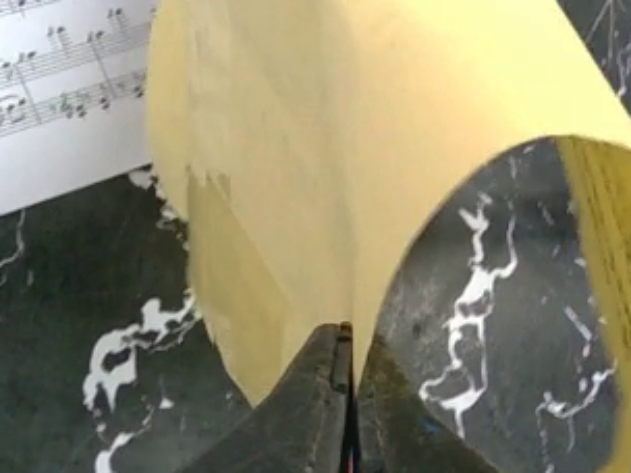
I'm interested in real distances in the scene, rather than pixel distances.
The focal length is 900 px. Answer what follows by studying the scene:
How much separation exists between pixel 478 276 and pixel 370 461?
0.903 ft

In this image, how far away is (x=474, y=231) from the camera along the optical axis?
14.22 inches

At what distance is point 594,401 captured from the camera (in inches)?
14.42

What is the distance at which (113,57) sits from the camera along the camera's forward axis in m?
0.325

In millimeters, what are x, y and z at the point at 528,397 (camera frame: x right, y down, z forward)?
(86, 65, 357)

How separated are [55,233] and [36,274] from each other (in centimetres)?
1.5

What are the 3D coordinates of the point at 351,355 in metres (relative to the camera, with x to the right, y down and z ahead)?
(0.005, 0.017, 0.127)

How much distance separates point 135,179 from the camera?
0.323m

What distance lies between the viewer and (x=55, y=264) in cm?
31.0

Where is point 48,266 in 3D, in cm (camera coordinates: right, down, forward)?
(-9.0, 1.0, 30.9)

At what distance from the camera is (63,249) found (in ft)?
1.023

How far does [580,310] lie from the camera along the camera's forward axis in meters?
0.370

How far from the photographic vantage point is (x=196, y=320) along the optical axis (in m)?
0.321

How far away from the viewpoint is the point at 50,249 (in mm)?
311
